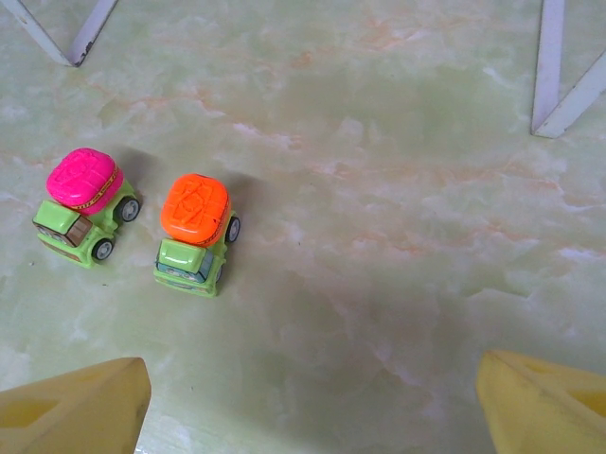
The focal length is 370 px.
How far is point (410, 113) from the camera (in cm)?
20.3
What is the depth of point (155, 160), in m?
0.204
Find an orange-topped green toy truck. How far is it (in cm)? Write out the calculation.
Pixel: (199, 218)
Opposite edges: (177, 289), (214, 178)
Size in pixels = sqrt((214 - 177)^2 + (289 - 178)^2) = 117 px
True size: about 5.3 cm
Distance = focal length * true size / size in pixels = 370 * 5.3 / 117 = 16.8 cm
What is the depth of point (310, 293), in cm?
17.3
